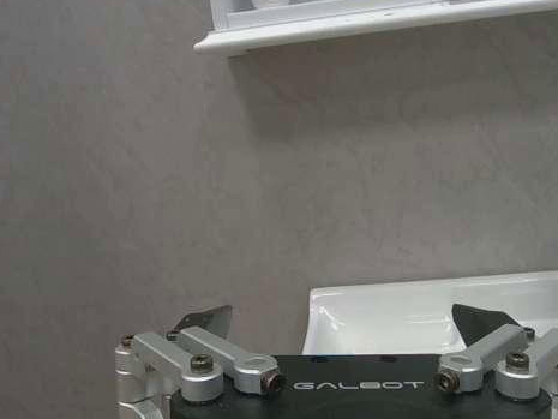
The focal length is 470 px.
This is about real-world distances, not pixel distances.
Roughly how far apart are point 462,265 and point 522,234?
98mm

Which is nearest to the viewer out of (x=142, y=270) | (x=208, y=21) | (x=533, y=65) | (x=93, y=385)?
(x=533, y=65)

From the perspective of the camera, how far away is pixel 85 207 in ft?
2.563

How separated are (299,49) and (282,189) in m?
0.203

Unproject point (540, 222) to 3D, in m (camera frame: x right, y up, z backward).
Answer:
(0.383, -0.019, -0.657)

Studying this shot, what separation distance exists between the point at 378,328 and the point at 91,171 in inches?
19.87

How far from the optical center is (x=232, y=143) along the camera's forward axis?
707 millimetres

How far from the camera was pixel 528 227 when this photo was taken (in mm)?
662

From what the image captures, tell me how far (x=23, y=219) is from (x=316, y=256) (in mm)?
487

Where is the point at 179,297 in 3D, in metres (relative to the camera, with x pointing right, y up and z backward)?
(-0.164, -0.145, -0.799)

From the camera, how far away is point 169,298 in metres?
0.803

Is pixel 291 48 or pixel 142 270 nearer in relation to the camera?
pixel 291 48

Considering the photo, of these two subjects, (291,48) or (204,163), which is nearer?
(291,48)

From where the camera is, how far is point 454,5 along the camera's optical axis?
0.497 m

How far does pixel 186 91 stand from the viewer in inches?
27.48

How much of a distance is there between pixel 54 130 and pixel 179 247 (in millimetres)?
263

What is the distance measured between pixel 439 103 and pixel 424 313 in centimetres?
30.5

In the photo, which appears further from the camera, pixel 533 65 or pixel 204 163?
pixel 204 163

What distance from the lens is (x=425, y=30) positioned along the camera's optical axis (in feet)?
1.971

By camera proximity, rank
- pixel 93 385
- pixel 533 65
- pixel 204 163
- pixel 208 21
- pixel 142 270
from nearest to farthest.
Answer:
pixel 533 65, pixel 208 21, pixel 204 163, pixel 142 270, pixel 93 385

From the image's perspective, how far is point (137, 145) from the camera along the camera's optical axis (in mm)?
736

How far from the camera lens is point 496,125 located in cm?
63.0

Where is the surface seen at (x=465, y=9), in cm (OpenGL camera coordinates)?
(20.2, 21.9, -49.2)
